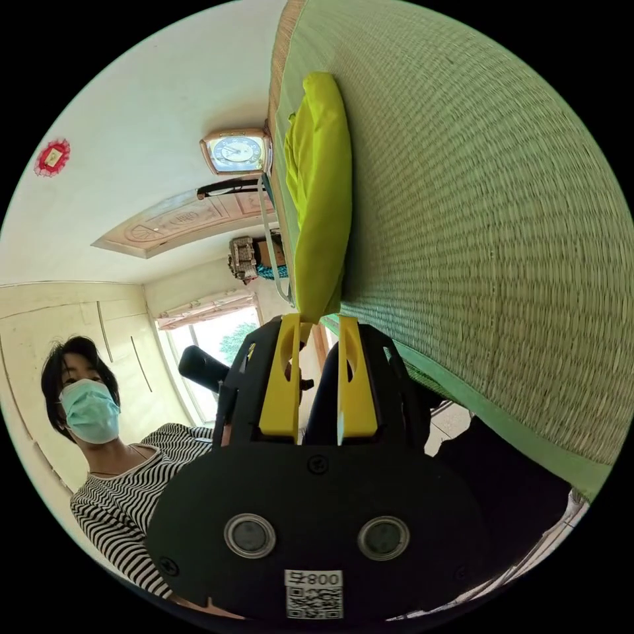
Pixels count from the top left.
What is the distance between the camera and the spot at (177, 399) (meters)? Answer in JSON. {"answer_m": 3.63}
What depth would a depth sensor at the camera report for the spot at (207, 209) (meters)? Answer in JSON. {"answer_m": 1.61}
how far between the spot at (211, 244) and the spot at (238, 288)
[meters] Answer in JSON. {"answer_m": 1.13}
What's the camera depth reading for the spot at (227, 327) (meters)? Answer in JSON. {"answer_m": 3.79}
